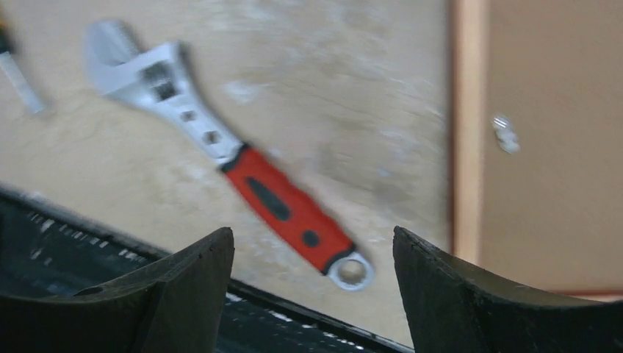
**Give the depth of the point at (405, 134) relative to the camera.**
21.0 centimeters

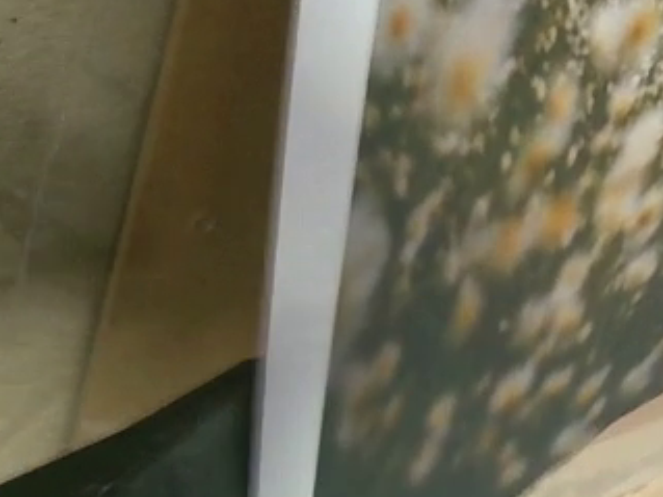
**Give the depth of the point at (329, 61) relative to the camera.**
14.7 centimeters

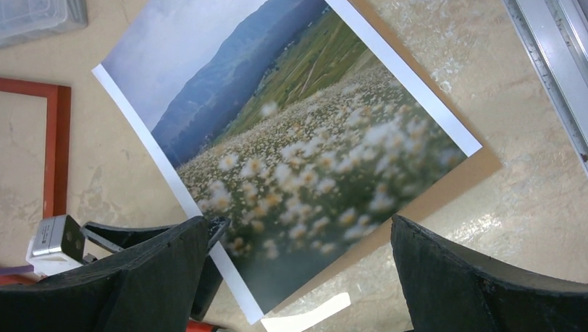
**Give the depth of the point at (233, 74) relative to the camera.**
37.8 centimeters

